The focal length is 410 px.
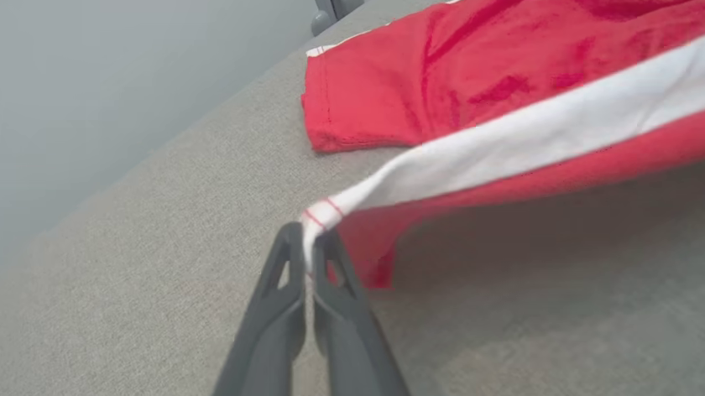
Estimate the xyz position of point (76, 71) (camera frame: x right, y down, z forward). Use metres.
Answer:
(-0.368, -0.169, 0.512)

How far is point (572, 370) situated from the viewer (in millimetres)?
194

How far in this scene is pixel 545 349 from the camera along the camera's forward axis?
20.0 cm

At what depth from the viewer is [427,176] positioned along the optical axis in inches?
4.62

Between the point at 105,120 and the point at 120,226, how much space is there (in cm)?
32.1

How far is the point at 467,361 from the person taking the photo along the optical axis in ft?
0.667

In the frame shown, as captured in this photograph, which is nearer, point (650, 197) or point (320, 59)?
point (650, 197)

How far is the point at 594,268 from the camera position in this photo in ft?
0.703

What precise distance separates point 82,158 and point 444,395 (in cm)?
60.1

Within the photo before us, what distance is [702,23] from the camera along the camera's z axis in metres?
0.237

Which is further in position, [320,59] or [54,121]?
[54,121]

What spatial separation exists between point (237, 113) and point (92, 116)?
31.7 cm

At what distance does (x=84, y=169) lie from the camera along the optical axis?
587 mm

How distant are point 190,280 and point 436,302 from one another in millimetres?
160

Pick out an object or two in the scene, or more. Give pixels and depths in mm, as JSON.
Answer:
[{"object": "garment", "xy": [558, 69], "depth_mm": 254}]

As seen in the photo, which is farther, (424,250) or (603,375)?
(424,250)

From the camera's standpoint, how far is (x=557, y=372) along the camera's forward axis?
194 mm

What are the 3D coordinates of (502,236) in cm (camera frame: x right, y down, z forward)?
(8.0, 2.0, 23.3)
